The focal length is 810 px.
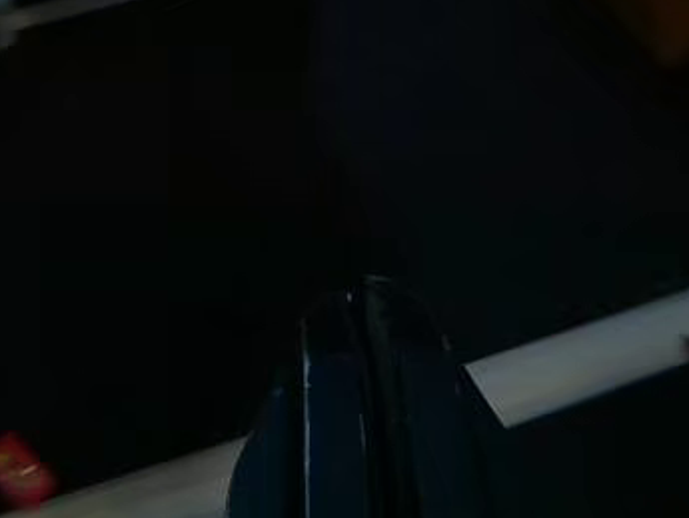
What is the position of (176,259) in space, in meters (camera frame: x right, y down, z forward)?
(-0.172, -0.001, 0.826)

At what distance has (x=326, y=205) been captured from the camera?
0.839m

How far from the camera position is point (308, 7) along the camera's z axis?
0.951 m

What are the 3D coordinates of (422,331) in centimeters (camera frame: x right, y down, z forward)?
(0.9, 0.8, 9.6)

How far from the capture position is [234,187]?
85.5 cm

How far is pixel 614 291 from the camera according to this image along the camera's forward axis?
2.584 ft

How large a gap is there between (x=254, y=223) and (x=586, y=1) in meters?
0.455

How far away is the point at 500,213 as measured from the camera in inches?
32.42

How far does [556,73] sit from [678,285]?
259mm

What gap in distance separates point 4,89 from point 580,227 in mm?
666

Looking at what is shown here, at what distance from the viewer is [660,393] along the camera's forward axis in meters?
0.741

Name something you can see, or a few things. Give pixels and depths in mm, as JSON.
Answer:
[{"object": "wrapper", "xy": [16, 469], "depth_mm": 747}]

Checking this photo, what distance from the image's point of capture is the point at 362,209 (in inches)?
32.85

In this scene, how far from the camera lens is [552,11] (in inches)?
36.22

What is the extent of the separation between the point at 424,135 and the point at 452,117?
1.47 inches
